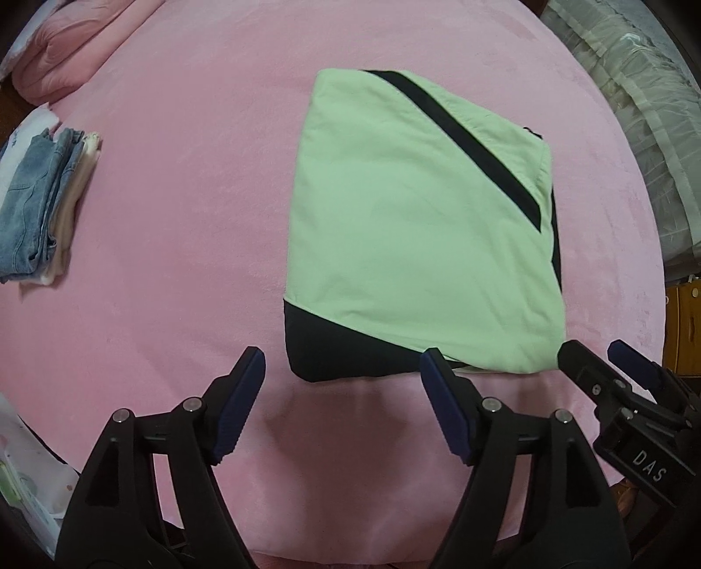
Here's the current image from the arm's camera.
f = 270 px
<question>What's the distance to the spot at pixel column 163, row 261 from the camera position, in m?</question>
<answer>0.237 m</answer>
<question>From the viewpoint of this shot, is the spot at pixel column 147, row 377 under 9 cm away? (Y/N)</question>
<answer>N</answer>
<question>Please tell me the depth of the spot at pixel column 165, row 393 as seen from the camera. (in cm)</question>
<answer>21.2 cm</answer>
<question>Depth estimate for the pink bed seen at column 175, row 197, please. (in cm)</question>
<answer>25.1 cm</answer>
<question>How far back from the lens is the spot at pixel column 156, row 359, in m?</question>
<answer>0.218 m</answer>
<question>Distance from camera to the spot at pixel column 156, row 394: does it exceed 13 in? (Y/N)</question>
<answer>N</answer>
